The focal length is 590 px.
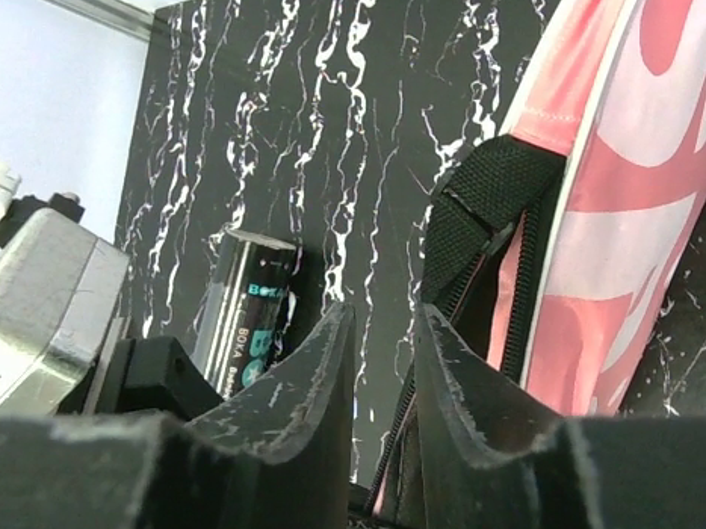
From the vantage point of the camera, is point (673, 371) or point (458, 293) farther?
point (673, 371)

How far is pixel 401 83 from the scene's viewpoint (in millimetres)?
501

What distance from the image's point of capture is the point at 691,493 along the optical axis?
0.102 feet

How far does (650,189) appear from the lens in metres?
0.189

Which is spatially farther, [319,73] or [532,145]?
[319,73]

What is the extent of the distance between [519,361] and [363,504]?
0.088m

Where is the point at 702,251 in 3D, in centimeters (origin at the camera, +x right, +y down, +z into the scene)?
(20.8, -0.7, 33.9)

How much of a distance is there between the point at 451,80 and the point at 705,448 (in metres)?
0.467

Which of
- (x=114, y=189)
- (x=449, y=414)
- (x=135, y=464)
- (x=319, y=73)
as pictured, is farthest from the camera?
(x=114, y=189)

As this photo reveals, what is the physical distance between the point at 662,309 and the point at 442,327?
28.4 centimetres

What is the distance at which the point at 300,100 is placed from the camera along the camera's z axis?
1.908ft

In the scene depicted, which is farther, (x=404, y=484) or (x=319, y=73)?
(x=319, y=73)

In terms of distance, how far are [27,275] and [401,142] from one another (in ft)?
1.314

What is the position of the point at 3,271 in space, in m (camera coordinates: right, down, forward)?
(-0.069, 0.001, 0.121)

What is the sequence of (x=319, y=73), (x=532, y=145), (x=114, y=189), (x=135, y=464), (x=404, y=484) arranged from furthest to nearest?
(x=114, y=189), (x=319, y=73), (x=404, y=484), (x=532, y=145), (x=135, y=464)

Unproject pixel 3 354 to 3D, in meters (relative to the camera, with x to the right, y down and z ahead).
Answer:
(-0.068, 0.017, 0.120)

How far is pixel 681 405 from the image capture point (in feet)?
1.112

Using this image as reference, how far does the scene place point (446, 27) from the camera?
47.5 cm

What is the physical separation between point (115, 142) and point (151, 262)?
191 millimetres

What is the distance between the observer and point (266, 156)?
60.5cm

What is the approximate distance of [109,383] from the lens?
175mm

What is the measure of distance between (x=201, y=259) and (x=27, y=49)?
0.340 meters

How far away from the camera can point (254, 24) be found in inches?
25.27
